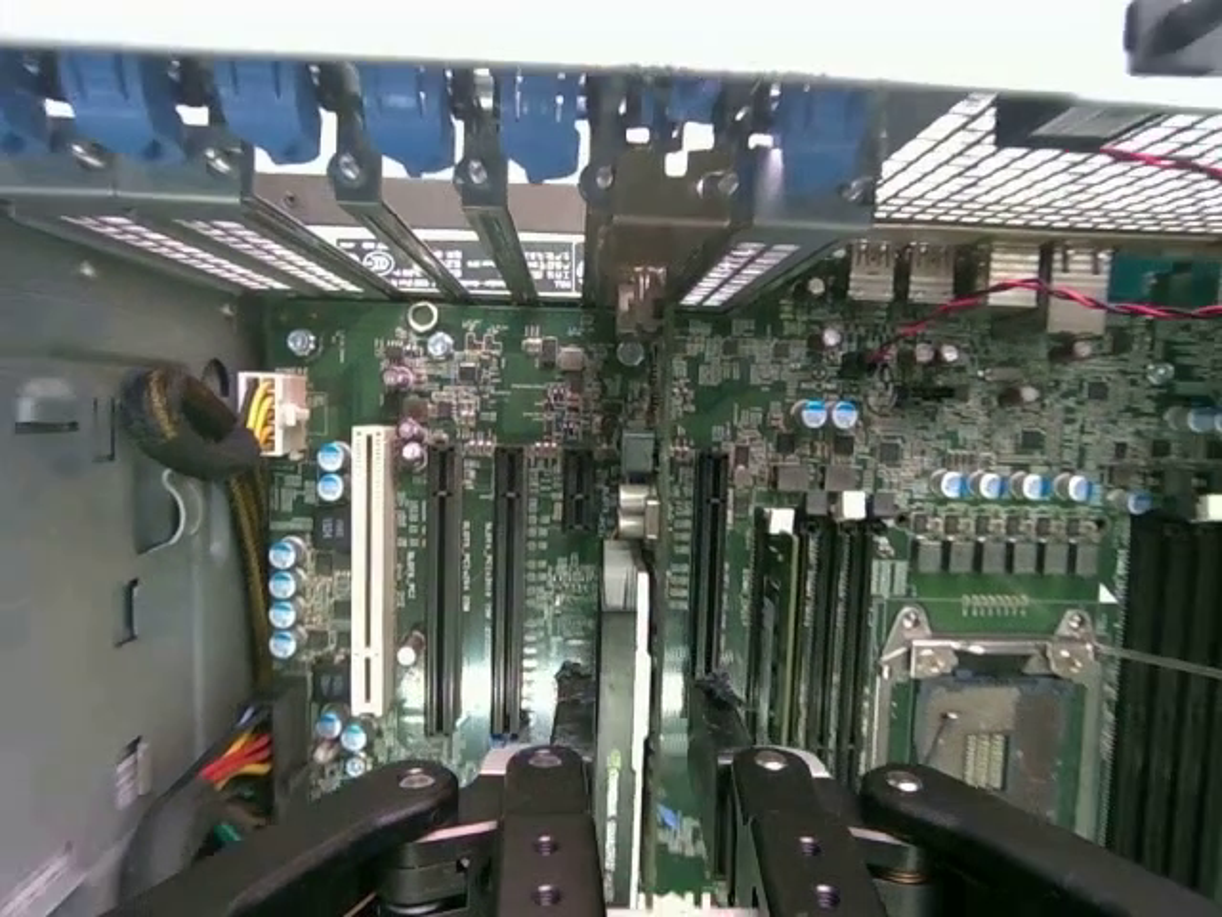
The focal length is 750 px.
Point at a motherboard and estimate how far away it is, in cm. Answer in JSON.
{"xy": [871, 530], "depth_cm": 23.3}
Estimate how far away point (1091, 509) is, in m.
0.242
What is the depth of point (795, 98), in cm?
10.9
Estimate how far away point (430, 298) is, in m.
0.227
